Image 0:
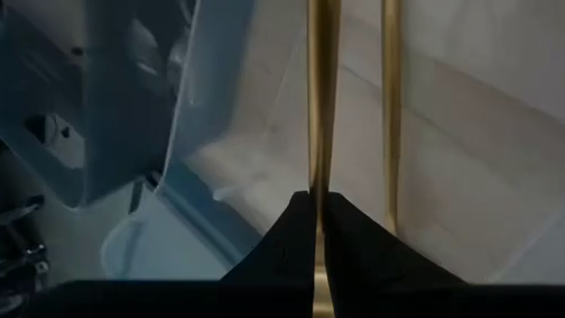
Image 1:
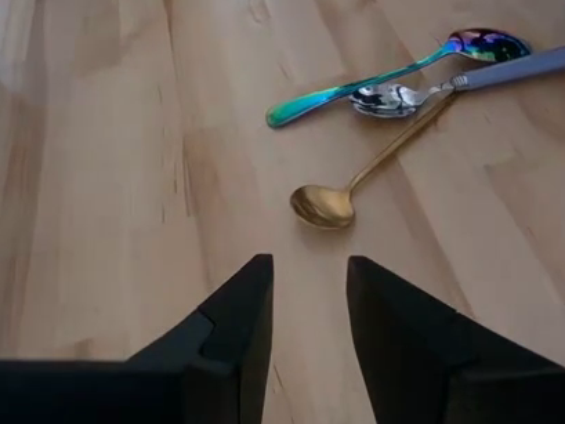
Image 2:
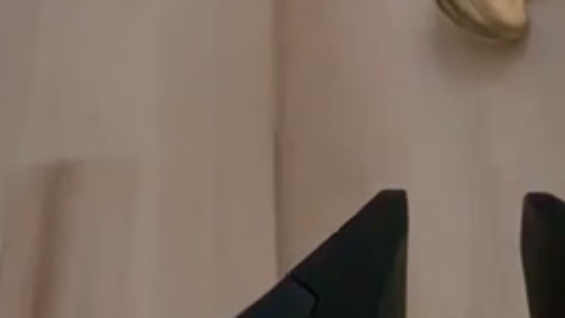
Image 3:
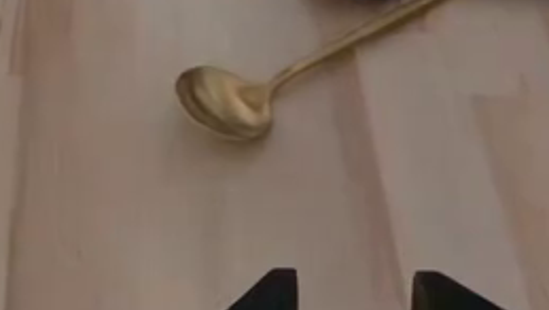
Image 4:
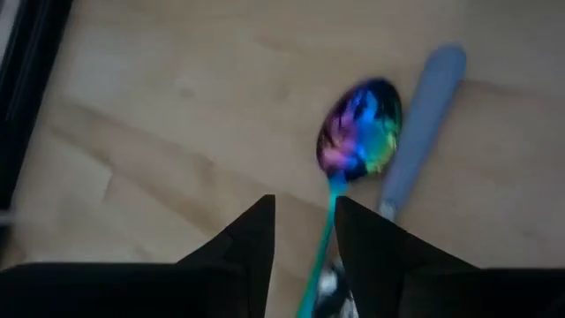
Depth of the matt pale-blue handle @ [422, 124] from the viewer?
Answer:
About 14cm.
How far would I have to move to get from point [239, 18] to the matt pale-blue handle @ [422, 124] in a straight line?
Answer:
About 16cm.
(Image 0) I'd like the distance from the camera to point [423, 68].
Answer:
About 13cm.
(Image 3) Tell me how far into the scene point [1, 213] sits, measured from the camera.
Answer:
About 25cm.
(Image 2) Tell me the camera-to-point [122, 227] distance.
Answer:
About 25cm.
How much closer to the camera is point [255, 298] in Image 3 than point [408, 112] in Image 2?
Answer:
15cm.
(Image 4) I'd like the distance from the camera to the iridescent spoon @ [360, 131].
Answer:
About 16cm.
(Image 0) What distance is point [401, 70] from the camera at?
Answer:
About 13cm.
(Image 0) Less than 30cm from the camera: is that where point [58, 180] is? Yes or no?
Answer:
Yes.
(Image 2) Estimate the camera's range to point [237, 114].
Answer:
About 26cm.
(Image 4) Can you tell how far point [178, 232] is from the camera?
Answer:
About 22cm.
